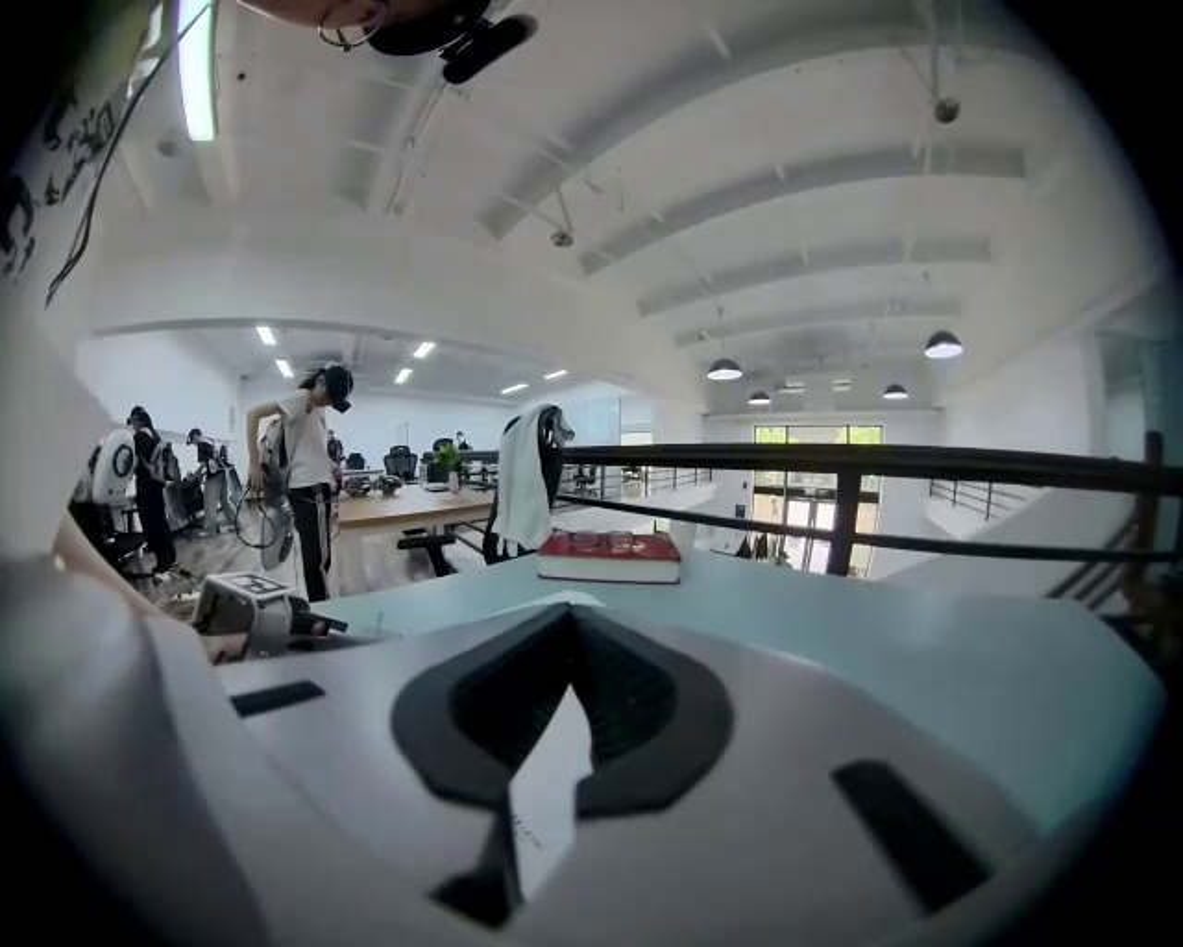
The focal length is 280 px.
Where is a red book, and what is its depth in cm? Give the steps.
Position in the image: (647, 561)
Edges: (536, 556), (681, 559)
Apparent size = √((681 - 536)² + (559 - 556)²) = 145 px
True size ≈ 27.2 cm
Depth = focal length × true size / apparent size = 280 × 27.2 / 145 = 52.5 cm
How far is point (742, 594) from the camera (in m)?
0.420
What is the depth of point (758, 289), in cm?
350.2
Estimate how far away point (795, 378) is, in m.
5.046
